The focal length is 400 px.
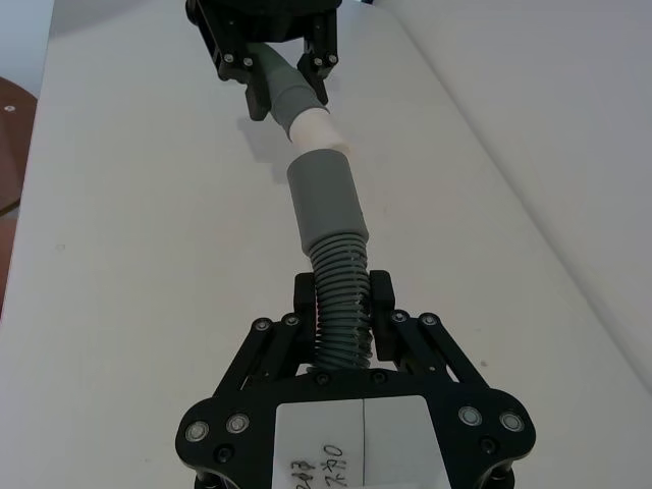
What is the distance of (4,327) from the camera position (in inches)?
9.53

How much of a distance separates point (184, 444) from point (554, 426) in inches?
11.83

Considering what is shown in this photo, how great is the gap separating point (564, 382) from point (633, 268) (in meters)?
0.16

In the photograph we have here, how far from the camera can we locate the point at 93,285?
0.27 m

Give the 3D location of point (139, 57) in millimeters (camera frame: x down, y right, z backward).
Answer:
(-193, -195, -409)

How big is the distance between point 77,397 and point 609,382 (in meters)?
0.40

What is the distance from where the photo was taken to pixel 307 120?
0.21 metres

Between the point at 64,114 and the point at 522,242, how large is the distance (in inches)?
17.61

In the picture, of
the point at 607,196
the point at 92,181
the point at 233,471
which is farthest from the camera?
the point at 607,196

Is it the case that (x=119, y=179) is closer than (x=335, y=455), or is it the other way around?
(x=335, y=455)

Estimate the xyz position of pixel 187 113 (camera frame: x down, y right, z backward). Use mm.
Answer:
(-124, -133, -379)

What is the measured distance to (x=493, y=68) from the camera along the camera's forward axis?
50.4 cm

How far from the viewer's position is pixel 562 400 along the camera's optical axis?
12.45 inches

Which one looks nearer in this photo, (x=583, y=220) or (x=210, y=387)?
(x=210, y=387)

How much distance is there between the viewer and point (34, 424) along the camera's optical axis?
0.708ft

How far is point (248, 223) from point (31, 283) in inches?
5.95

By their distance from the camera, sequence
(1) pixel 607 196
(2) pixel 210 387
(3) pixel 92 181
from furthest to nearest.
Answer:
1. (1) pixel 607 196
2. (3) pixel 92 181
3. (2) pixel 210 387

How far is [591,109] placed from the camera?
408 mm

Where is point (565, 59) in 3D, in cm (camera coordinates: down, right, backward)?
(-19.7, 25.4, -42.3)

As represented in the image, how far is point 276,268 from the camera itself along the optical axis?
0.30m

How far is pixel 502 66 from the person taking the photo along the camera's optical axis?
492 millimetres

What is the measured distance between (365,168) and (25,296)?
30.2 cm
